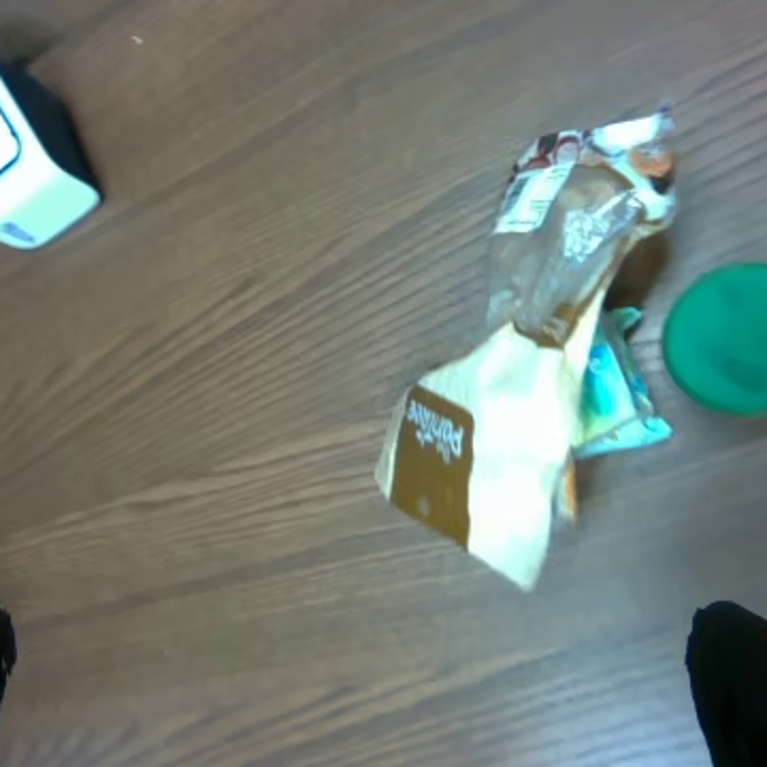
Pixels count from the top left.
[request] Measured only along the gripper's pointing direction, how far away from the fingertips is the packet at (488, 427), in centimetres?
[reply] The packet at (488, 427): 19.8 centimetres.
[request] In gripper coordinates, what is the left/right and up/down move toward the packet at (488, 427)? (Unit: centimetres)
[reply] Move the gripper 5.4 centimetres right and 7.4 centimetres down.
